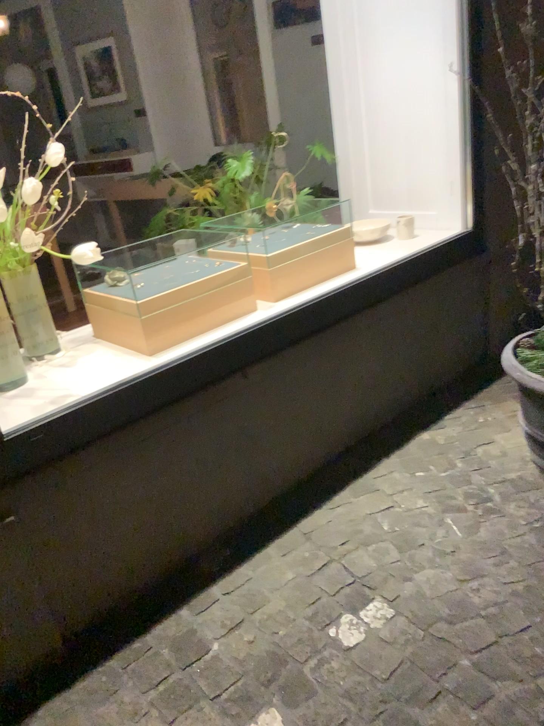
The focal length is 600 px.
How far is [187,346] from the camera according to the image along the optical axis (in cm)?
200

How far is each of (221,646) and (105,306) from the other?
1.10 m

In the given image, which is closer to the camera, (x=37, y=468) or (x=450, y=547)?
(x=37, y=468)

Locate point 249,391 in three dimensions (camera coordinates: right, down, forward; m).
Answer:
(-0.07, 0.12, 2.02)

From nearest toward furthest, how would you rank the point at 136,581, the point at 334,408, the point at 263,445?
1. the point at 136,581
2. the point at 263,445
3. the point at 334,408

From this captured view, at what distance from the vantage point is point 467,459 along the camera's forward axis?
2.30 m

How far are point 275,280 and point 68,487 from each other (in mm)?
1061

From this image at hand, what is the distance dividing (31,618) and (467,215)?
2.34 m

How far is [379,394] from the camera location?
2531 mm

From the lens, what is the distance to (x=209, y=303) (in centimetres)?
208

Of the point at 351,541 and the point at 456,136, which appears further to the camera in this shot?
the point at 456,136

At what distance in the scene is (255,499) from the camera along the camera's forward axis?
7.04 feet

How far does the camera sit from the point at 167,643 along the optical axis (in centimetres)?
166

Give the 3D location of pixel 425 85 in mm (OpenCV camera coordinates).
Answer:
(694, -1213, 2717)

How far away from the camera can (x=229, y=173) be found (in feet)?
10.2

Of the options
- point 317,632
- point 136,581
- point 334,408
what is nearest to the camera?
point 317,632

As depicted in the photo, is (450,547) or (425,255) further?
(425,255)

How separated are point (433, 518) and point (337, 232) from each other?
1.16m

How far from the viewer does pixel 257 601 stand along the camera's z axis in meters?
1.77

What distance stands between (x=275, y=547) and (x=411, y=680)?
60 cm

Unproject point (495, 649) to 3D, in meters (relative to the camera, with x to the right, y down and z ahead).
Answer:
(0.58, 0.76, 1.57)

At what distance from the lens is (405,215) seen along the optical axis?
9.92 feet

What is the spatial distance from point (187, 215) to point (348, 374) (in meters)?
1.43
